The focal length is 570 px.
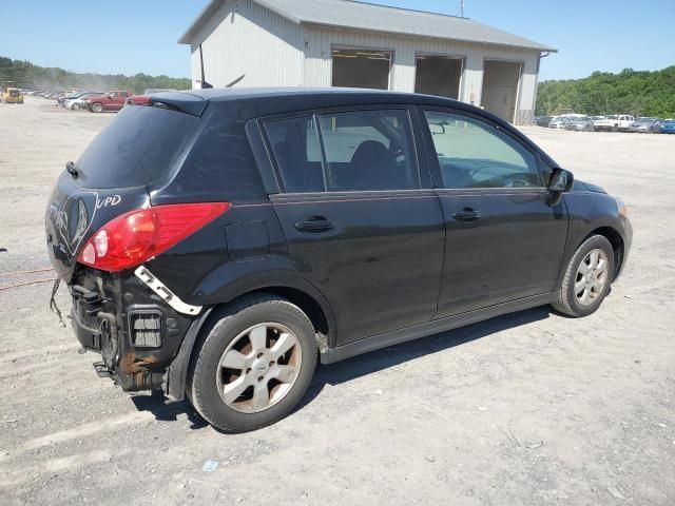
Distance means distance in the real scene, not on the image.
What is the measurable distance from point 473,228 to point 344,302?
1.07 meters

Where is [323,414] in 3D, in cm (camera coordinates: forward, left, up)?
(336, 8, -95)

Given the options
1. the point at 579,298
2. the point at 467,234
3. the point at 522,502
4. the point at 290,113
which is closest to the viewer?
the point at 522,502

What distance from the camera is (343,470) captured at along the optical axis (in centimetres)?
286

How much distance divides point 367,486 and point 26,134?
975 inches

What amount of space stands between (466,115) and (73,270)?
8.73ft

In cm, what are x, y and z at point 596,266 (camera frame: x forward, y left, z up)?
(486, -219, -11)

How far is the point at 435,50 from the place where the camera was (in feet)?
93.8

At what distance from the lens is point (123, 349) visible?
9.21 feet

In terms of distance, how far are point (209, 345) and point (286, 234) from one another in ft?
2.25

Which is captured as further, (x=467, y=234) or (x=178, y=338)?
(x=467, y=234)

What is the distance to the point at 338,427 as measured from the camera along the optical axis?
3.23 metres

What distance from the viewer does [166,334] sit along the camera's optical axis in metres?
2.80

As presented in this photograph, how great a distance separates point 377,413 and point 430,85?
41668mm

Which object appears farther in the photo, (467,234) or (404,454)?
(467,234)

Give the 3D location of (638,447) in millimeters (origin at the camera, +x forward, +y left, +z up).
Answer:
(3084, -1616, -1044)

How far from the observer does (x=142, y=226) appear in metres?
2.69

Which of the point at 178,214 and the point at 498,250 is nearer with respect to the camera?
the point at 178,214

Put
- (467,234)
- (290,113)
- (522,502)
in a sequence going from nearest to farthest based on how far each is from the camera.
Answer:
(522,502) < (290,113) < (467,234)

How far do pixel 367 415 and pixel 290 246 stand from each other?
1.12 m

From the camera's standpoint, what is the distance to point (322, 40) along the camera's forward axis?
2494cm

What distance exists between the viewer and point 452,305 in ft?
12.8

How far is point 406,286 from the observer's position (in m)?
3.57
